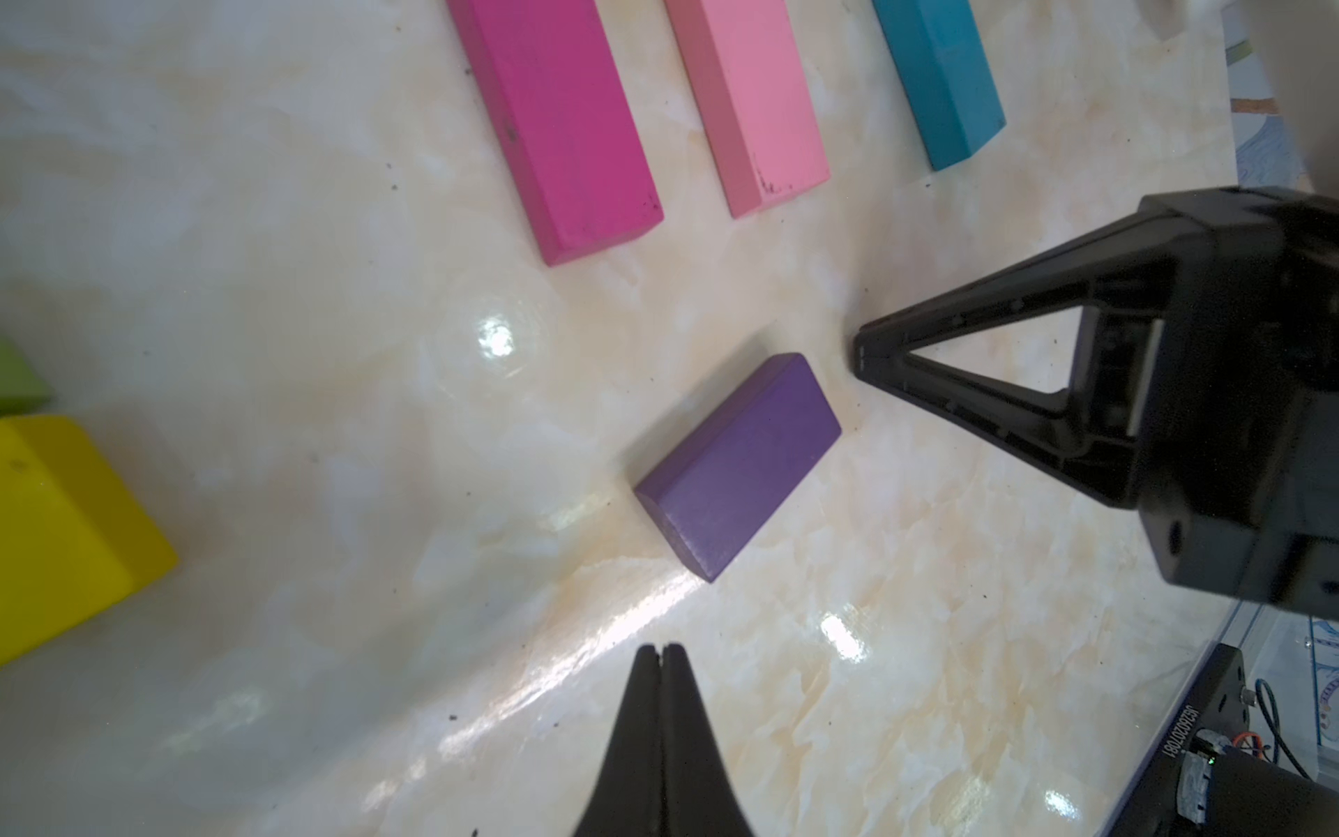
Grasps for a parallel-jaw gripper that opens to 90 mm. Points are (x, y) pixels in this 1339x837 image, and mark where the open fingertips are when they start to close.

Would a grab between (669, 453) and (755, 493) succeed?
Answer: No

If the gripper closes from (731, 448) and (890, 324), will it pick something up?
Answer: No

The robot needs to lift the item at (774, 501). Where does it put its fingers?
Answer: [[630, 582], [803, 340]]

